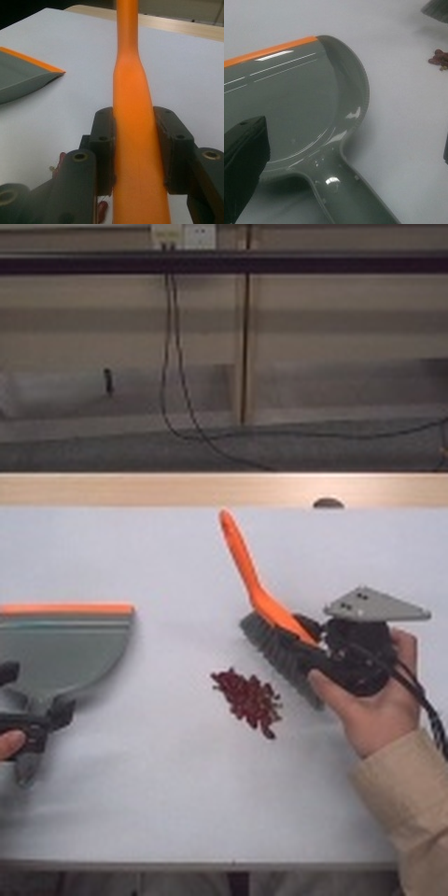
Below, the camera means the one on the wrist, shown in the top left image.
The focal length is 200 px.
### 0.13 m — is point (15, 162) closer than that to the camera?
no

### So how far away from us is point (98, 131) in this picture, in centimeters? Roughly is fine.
The depth is 8 cm.

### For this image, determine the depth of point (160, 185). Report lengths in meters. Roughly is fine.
Estimated at 0.07 m.

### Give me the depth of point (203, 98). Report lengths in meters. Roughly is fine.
That's 0.23 m.

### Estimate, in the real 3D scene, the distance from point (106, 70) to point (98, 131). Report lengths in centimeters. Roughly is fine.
Looks like 22 cm.

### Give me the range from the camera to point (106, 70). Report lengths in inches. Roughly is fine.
12 in, roughly.

